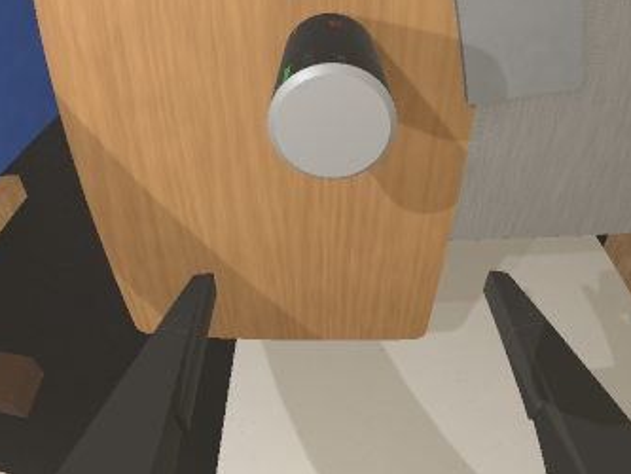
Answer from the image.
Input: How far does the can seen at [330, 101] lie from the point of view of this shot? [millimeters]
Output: 213
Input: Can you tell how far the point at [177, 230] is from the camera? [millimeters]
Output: 426
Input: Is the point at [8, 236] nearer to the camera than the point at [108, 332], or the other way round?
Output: point at [8, 236]
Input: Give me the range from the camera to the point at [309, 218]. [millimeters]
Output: 414
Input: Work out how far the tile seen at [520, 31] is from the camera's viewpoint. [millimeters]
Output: 287
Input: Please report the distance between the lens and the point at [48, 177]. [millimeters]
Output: 1399
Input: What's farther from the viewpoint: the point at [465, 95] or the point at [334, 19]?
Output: point at [465, 95]
